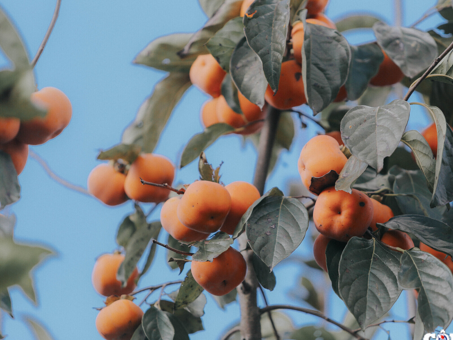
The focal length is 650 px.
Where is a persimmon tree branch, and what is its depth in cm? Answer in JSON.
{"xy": [434, 63], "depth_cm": 68.6}
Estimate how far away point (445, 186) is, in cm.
65.7
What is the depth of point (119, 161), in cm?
95.6
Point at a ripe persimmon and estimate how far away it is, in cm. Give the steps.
Pixel: (342, 213)
Edges: (312, 213), (372, 214)
Size in pixels = sqrt((372 - 312)**2 + (214 - 213)**2) = 60 px
Actual size ~ 6.5 cm
Depth = focal length * actual size / size in pixels = 650 * 6.5 / 60 = 70.4 cm
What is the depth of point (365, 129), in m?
0.649
